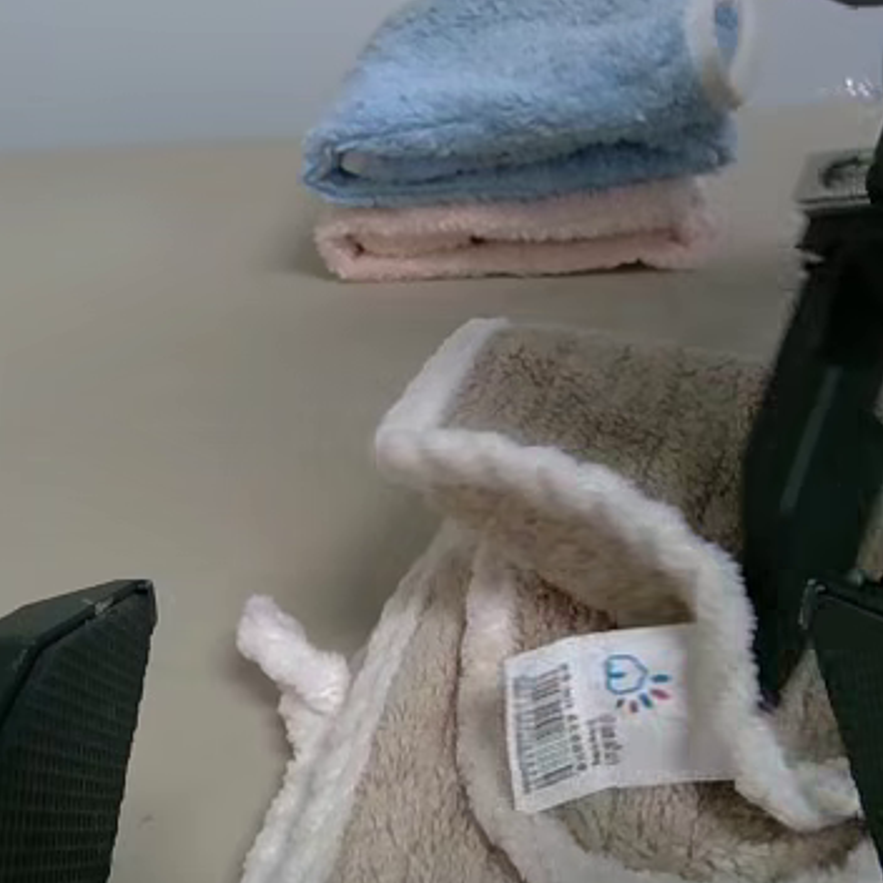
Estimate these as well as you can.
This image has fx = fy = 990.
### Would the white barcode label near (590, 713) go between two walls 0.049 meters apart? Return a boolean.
True

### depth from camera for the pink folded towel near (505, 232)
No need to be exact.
0.38 meters or so.

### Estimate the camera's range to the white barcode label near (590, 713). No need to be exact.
Close to 0.15 meters.

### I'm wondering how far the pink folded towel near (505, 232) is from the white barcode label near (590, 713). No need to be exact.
The distance is about 0.28 meters.

